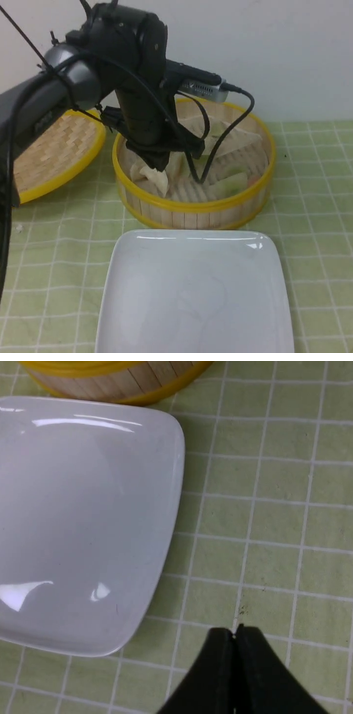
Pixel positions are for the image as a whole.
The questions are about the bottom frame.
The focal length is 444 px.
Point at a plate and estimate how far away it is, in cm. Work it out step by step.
Pixel: (53, 518)
Endpoints: (22, 645), (87, 401)
Apparent span = √((87 - 22)² + (645 - 401)²) = 253 px
Real span ≈ 23.6 cm
Depth = focal length · real span / apparent span = 444 · 23.6 / 253 = 41.4 cm
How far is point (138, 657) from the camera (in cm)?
38.2
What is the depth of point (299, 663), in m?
0.35
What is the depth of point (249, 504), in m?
0.39
